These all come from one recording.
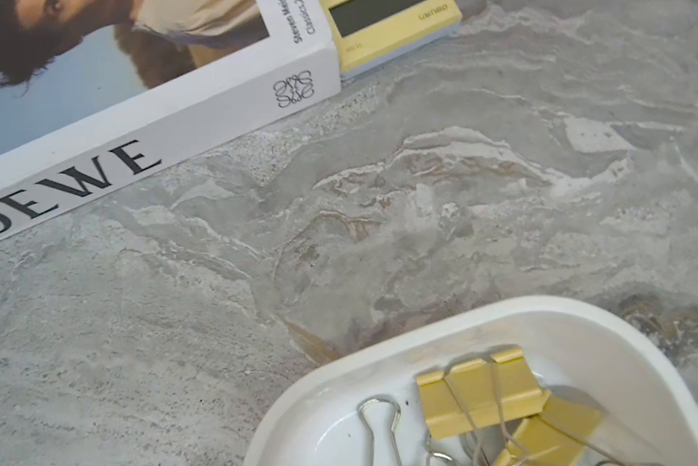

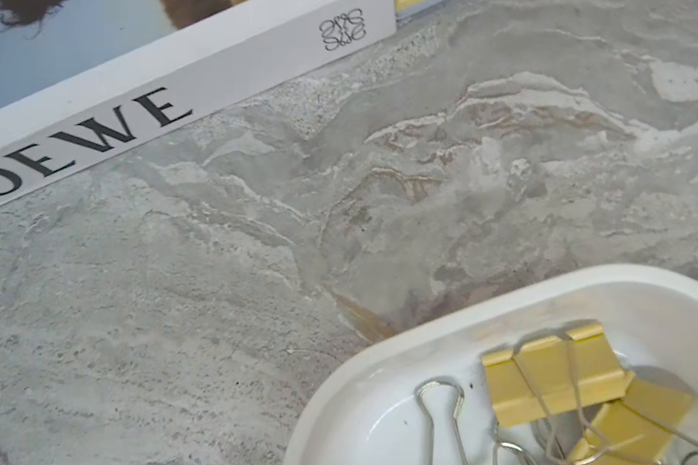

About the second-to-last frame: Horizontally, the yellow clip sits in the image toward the right.
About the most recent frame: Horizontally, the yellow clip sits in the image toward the right.
